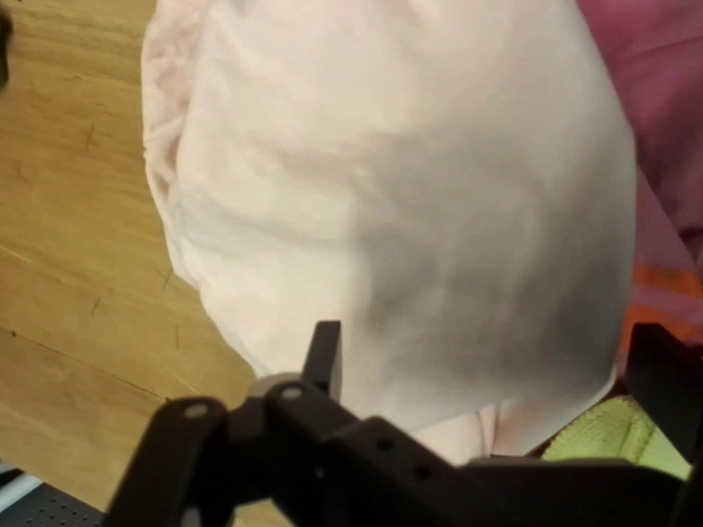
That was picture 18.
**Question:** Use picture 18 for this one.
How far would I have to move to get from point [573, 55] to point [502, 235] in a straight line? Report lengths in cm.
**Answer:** 5.2

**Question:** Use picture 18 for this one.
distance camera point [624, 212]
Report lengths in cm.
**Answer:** 13.9

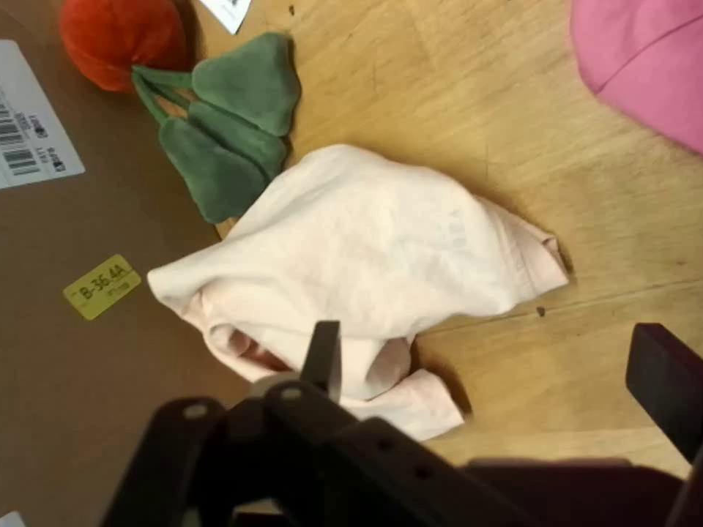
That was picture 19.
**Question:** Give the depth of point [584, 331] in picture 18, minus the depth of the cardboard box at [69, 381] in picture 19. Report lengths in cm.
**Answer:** -19.1

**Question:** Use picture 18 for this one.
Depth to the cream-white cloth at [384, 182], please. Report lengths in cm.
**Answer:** 16.1

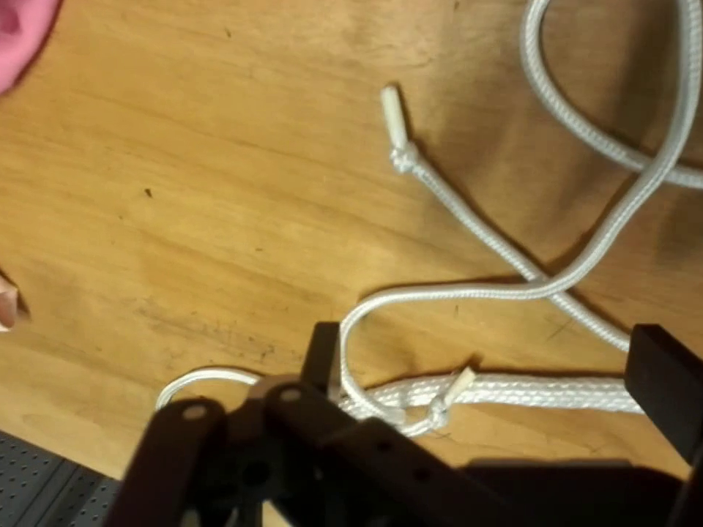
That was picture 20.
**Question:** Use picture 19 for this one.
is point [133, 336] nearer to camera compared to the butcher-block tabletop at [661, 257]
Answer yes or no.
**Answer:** no

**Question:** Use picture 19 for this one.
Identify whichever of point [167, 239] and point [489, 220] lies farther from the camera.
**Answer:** point [167, 239]

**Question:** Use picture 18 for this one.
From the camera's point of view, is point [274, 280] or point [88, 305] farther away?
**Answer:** point [88, 305]

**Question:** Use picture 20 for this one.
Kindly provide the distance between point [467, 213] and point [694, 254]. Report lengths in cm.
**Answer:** 8.2

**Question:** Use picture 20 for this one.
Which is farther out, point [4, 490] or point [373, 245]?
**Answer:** point [4, 490]

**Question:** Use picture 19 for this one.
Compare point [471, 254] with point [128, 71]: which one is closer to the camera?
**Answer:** point [471, 254]

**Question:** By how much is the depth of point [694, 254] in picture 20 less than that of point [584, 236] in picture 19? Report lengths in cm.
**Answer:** 9.8

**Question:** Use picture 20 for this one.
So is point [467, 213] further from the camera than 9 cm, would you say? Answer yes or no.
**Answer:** yes

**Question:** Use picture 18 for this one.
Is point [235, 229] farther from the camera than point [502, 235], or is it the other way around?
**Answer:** point [235, 229]

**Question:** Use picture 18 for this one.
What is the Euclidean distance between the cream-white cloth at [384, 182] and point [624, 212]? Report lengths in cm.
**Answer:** 6.7

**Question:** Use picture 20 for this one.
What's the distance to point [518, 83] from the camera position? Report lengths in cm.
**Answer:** 17.7

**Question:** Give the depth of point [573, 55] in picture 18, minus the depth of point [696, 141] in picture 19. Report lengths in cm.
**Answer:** -9.6

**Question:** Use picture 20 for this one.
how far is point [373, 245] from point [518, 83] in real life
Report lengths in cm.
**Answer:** 9.1

